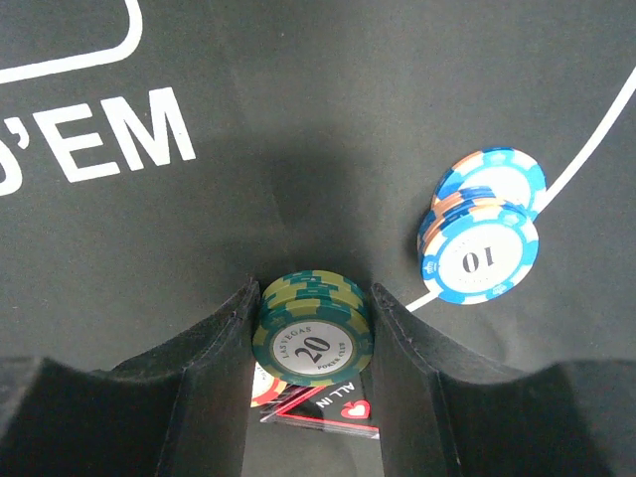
Determine whether the spot at pixel (x=365, y=126) is positioned at a distance of less than 68 millimetres from the camera. Write 1 for yes and 0 for no.
Answer:
0
Is the spot at pixel (x=516, y=418) nearer than 94 millimetres to the camera or not? Write 1 for yes and 0 for no.
Answer:
1
How far from the camera would you say the spot at pixel (x=176, y=92) is? Answer in mm.
Answer:
112 millimetres
what depth is the spot at pixel (x=353, y=164) at
Answer in mm.
Answer:
127 millimetres
